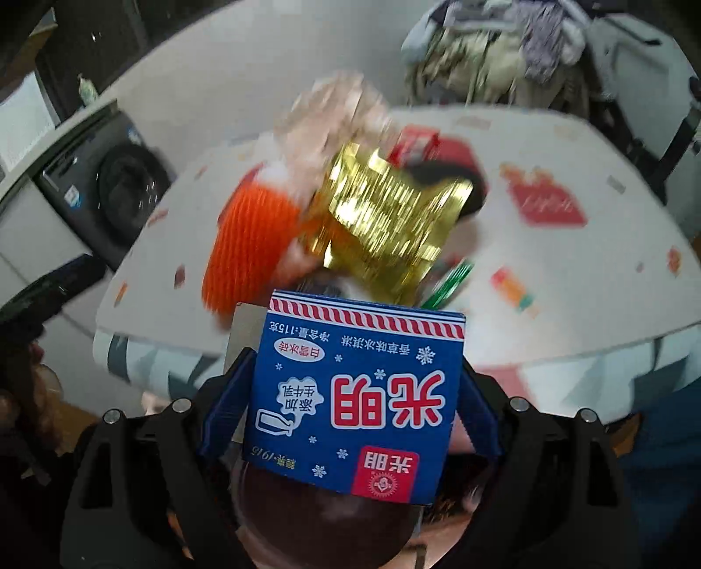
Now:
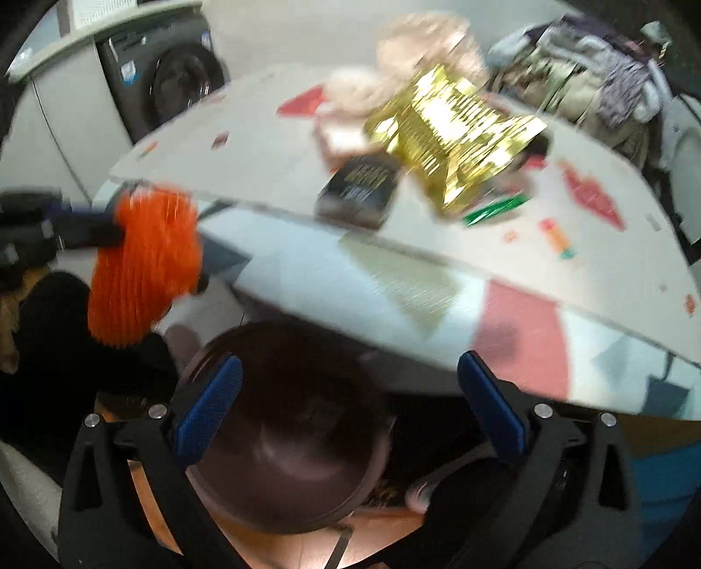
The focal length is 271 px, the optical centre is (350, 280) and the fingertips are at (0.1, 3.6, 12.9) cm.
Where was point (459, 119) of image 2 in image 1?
[380, 214]
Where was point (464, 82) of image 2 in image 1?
[376, 157]
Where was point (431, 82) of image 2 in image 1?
[343, 173]
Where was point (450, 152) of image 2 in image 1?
[381, 256]
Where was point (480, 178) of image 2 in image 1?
[415, 279]
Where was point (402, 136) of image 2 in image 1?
[333, 246]
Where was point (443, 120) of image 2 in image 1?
[365, 221]
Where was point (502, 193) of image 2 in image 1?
[446, 270]
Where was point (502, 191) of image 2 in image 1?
[445, 267]
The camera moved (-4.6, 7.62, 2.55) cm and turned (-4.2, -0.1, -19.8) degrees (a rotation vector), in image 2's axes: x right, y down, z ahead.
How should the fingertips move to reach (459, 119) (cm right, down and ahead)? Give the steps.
In image 1: (380, 214)
Lens distortion: too large to triangulate
Depth ≈ 17.8 cm
Right of the camera ≈ 8.8 cm
Down from the camera ≈ -13.1 cm
Offset = (right, down, depth) - fingertips = (8.8, -13.1, 17.8) - (0.1, 3.6, 12.9) = (8.7, -16.7, 4.9) cm
Between the fingers? no
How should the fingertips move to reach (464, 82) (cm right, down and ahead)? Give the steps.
In image 1: (376, 157)
Lens distortion: too large to triangulate
Depth ≈ 18.5 cm
Right of the camera ≈ 10.6 cm
Down from the camera ≈ -18.5 cm
Offset = (right, down, depth) - fingertips = (10.6, -18.5, 18.5) - (0.1, 3.6, 12.9) = (10.5, -22.1, 5.6) cm
Between the fingers? no
